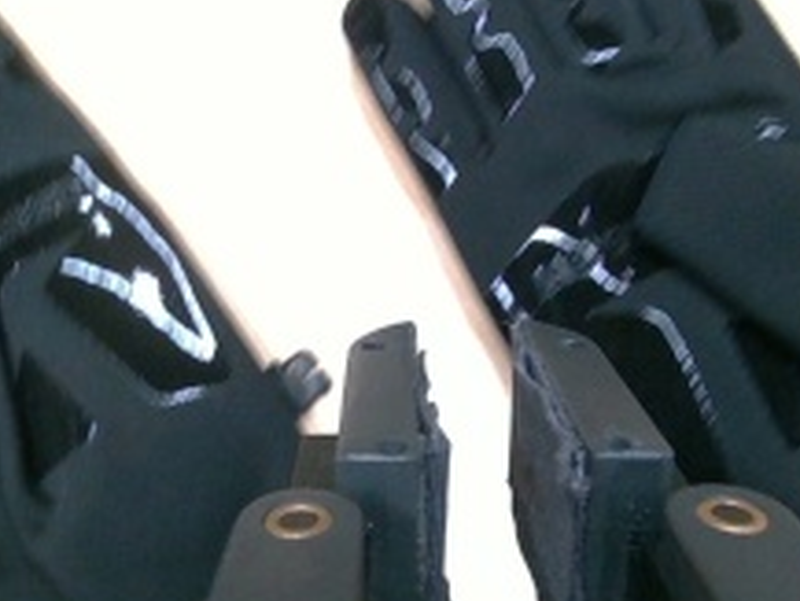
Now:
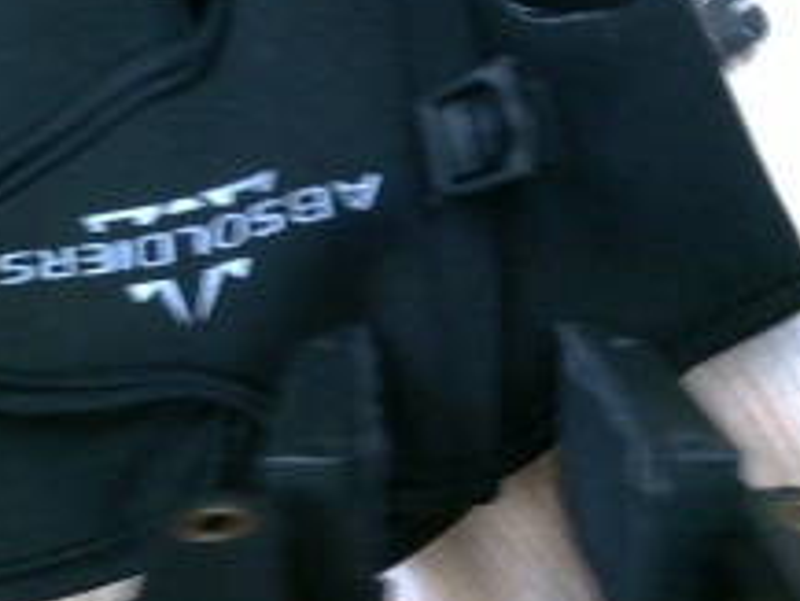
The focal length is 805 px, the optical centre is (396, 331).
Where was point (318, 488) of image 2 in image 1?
on the gripper
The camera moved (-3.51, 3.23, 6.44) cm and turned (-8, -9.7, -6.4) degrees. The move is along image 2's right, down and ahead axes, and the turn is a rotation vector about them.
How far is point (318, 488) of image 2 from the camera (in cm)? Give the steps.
Same point in image 1: it moves with the camera, so can't triangulate
Depth by eye ≈ 7.1 cm
